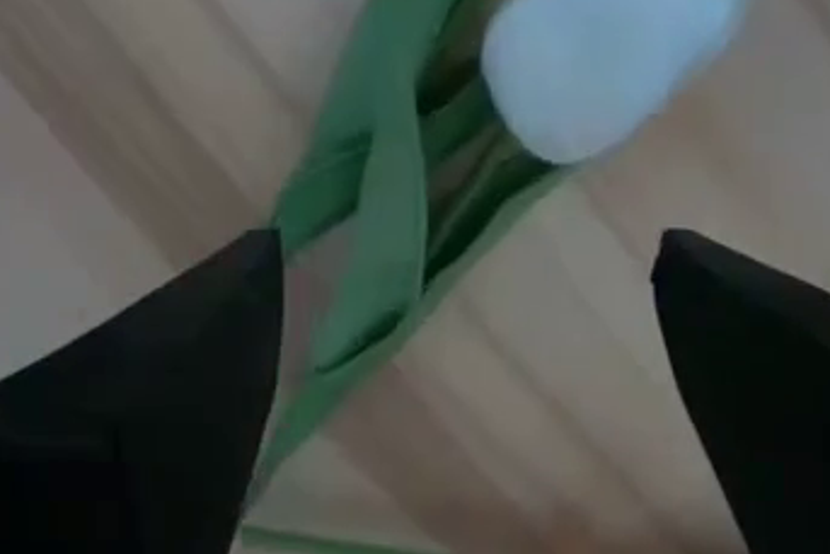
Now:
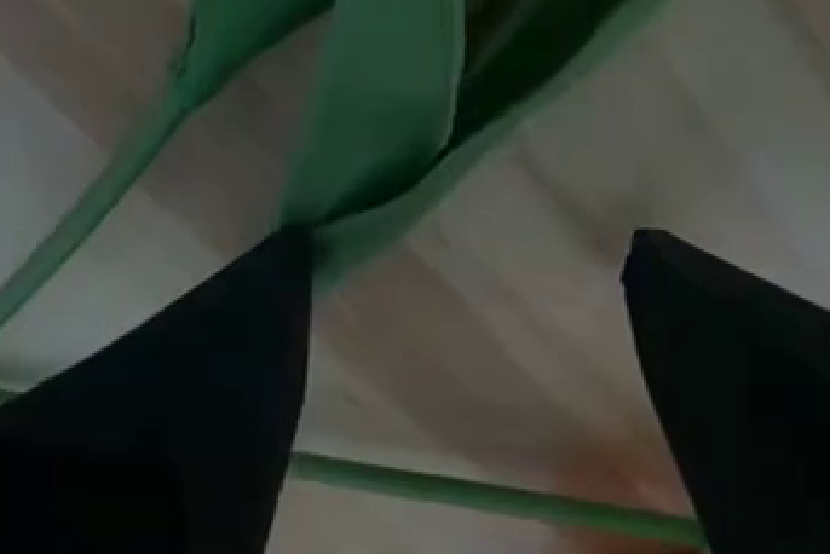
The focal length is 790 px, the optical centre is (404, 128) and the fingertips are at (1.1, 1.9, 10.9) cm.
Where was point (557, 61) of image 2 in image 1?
[475, 233]
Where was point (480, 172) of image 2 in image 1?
[441, 315]
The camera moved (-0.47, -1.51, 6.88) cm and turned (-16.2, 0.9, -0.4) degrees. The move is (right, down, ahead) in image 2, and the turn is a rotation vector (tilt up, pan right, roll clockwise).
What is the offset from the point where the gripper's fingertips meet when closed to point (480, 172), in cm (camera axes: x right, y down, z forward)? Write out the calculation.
Match in image 1: (441, 315)
Lens distortion: small
Corrected for the turn = (441, 315) rotated by (16.2, -0.9, 0.4) degrees = (427, 88)
Parallax in y = 88 - 172 = -84 px
Pixels from centre = 88 - 128 = -40 px
Depth = (focal length × move down - pixels from centre × move ahead) / parallax = (790 × (-1.51) - (-40) × 6.88) / (-84) = (-1192.9 - (-275.2)) / (-84) = -917.7 / (-84) = 10.9 cm
Right of the camera = (x - centre x) × depth / focal length = (480 - 404) × 10.9 / 790 = 1.0 cm
Down from the camera = (y - centre y) × depth / focal length = (172 - 128) × 10.9 / 790 = 0.6 cm
Offset = (right, down, depth) - fingertips = (1.0, 0.6, 10.9) - (1.1, 1.9, 10.9) = (-0.1, -1.3, 0.0) cm
Would closing now pinch that exact spot? maybe
